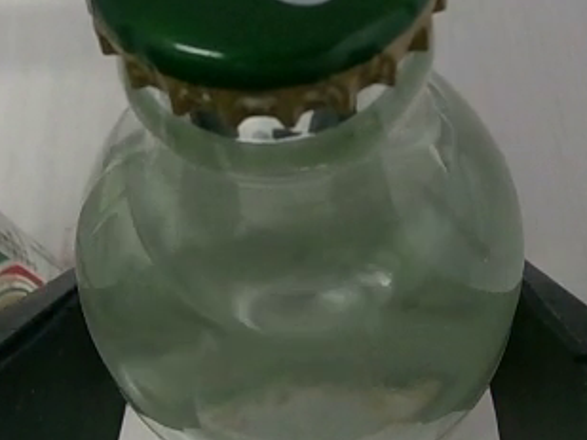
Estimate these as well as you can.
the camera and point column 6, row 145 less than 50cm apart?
Yes.
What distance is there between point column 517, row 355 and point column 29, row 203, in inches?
6.8in.
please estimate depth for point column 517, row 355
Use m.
0.114m.
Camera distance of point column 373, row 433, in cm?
9.4cm.
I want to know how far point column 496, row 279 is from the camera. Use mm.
98mm.
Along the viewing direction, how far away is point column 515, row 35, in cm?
24.1cm.
